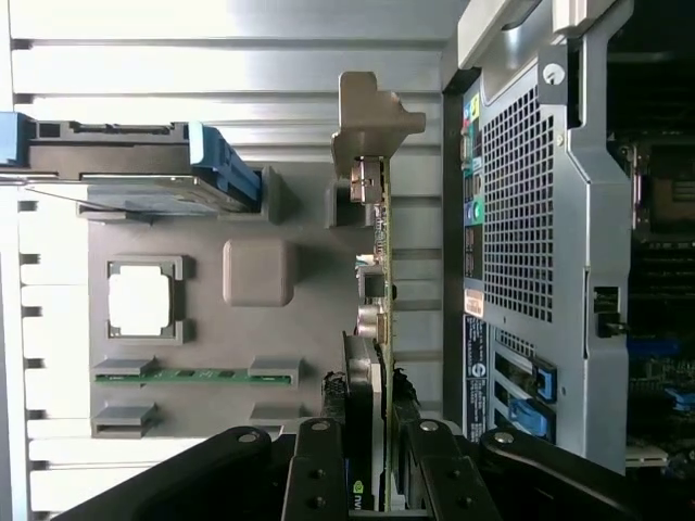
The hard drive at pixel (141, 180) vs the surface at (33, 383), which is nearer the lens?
hard drive at pixel (141, 180)

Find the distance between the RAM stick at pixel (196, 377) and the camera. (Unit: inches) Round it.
12

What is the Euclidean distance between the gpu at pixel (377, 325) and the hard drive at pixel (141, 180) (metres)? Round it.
0.11

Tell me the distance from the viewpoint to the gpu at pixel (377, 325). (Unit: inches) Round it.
6

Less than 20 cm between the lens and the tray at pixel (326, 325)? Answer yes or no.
No

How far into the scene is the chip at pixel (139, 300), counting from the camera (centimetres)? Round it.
30

